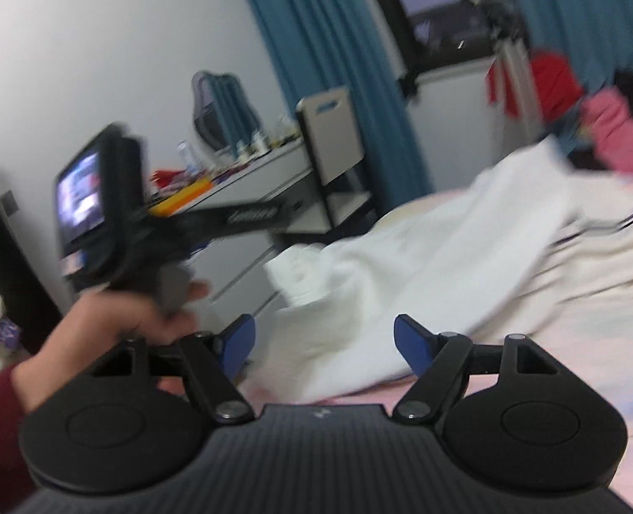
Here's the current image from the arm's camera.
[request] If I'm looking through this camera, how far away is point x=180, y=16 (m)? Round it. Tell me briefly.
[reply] 1.2m or so.
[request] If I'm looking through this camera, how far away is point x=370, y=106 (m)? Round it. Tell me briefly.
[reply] 1.6m or so.
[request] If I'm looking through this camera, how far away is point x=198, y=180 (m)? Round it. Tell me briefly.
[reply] 1.2m or so.
